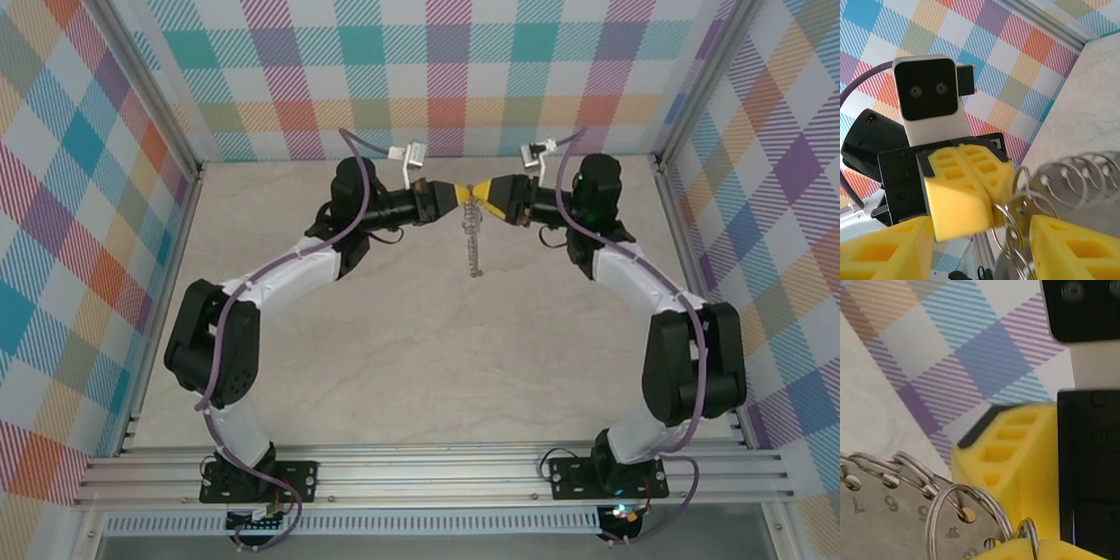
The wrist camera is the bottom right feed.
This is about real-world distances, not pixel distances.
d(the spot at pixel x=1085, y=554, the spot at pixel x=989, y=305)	59.6cm
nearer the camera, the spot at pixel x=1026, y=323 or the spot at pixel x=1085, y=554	The spot at pixel x=1085, y=554
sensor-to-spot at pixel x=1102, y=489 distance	17.3cm
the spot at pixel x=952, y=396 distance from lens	70.6cm
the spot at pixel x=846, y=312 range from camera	71.8cm
